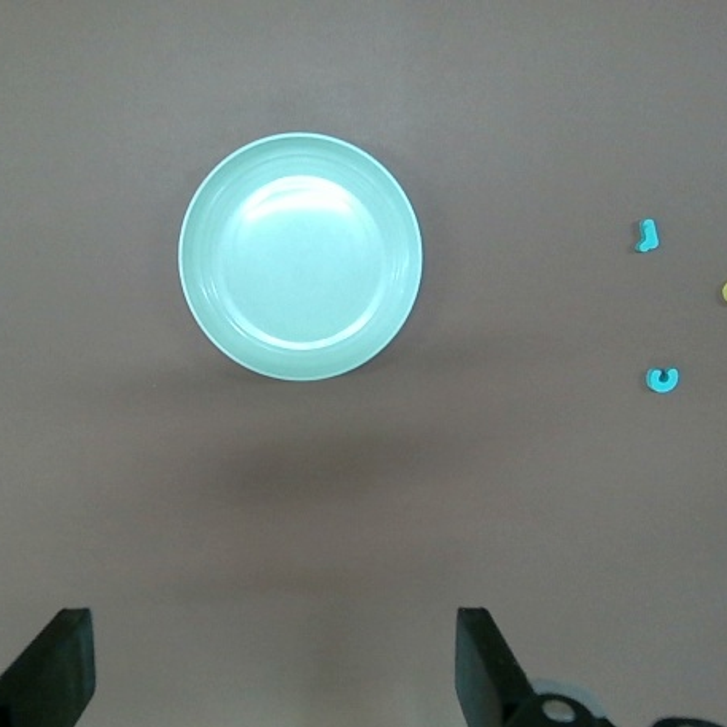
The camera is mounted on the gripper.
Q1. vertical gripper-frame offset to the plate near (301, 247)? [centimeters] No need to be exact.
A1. up: 15

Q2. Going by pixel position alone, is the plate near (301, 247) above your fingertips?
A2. yes

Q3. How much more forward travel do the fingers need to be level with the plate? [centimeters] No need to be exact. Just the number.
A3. 36

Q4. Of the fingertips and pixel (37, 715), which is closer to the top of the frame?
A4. the fingertips

